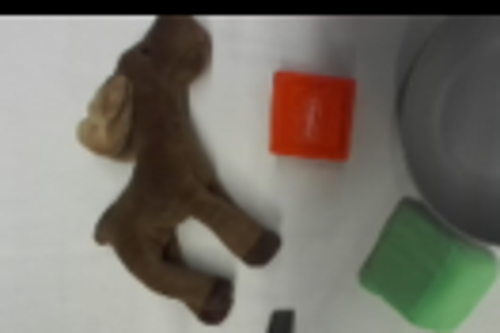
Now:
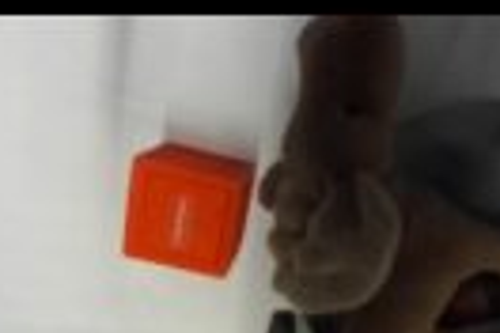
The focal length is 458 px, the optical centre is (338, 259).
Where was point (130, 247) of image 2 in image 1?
[274, 144]
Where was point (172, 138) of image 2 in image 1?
[287, 72]
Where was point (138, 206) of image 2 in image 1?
[280, 110]
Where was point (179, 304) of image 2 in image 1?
[301, 212]
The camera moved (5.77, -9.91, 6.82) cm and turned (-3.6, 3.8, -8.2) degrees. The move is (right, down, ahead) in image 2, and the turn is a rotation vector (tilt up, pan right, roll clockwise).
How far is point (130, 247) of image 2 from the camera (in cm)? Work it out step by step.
In image 1: (274, 144)
Lens distortion: small
Without the rotation = (274, 144) rotated by (3.6, -3.8, 8.2) degrees = (261, 101)
Disparity in y = 101 - 247 = -146 px
Pixels from centre = 101 - 259 = -158 px
Depth = (focal length × move down - pixels from centre × move ahead) / disparity = (458 × (-9.91) - (-158) × 6.82) / (-146) = (-4538.78 - (-1077.56)) / (-146) = -3461.22 / (-146) = 23.7 cm
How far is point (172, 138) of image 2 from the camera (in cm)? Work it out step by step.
In image 1: (287, 72)
Lens distortion: small
Without the rotation = (287, 72) rotated by (3.6, -3.8, 8.2) degrees = (285, 28)
Disparity in x = 285 - 172 = 113 px
Pixels from centre = 285 - 338 = -53 px
Depth = (focal length × move right - pixels from centre × move ahead) / disparity = (458 × 5.77 - (-53) × 6.82) / 113 = (2642.66 - (-361.46)) / 113 = 3004.12 / 113 = 26.6 cm
